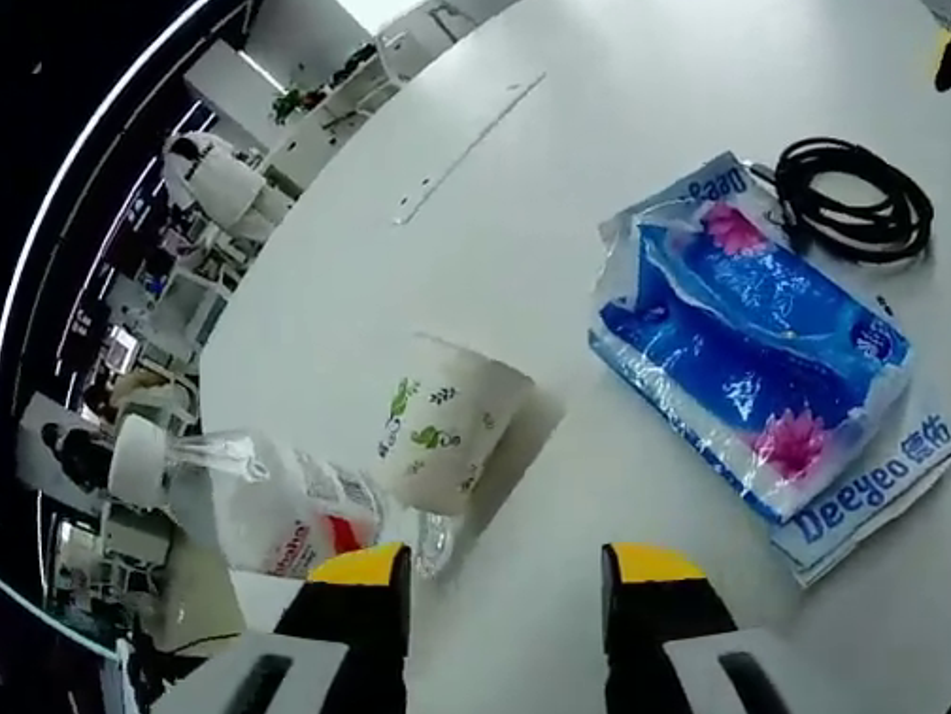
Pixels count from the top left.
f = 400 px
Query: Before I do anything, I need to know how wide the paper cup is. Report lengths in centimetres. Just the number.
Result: 5.4
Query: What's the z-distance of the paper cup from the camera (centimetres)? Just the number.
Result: 17.7
